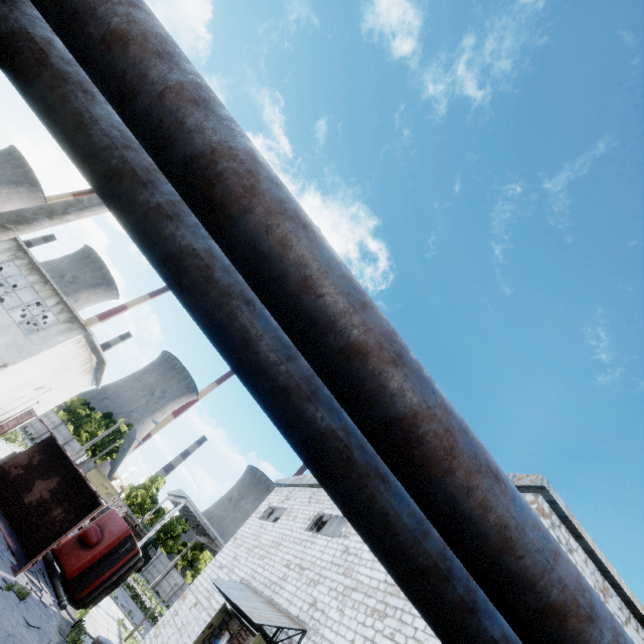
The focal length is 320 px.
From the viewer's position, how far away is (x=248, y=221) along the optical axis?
1.81 metres

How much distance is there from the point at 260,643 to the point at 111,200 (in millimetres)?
11358

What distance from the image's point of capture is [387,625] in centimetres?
873

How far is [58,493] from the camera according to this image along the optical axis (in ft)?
51.0

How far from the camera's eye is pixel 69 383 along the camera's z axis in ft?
100

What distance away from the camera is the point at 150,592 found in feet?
134

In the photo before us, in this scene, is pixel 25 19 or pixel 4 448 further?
pixel 4 448

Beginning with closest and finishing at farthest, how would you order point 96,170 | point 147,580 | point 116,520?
point 96,170 → point 116,520 → point 147,580

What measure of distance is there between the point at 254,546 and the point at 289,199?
68.3 feet

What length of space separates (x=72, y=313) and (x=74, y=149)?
2623 cm

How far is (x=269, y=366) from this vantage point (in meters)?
2.61

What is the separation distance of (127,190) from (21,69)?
51.1 inches

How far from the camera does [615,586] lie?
9.05 m

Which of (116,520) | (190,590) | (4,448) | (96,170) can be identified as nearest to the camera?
(96,170)

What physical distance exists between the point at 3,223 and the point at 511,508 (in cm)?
720

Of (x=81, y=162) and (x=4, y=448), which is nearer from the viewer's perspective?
(x=81, y=162)

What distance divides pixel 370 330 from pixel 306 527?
17.3m

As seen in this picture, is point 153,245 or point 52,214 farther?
point 52,214

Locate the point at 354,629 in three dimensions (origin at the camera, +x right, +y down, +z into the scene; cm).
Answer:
(94, 887, 929)

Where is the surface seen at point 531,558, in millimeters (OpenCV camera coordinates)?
(1198, 1353, 1838)

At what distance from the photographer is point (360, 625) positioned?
9.27m

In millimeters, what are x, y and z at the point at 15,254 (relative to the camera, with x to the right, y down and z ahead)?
(-21856, -4845, 22969)

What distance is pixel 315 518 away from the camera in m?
16.1
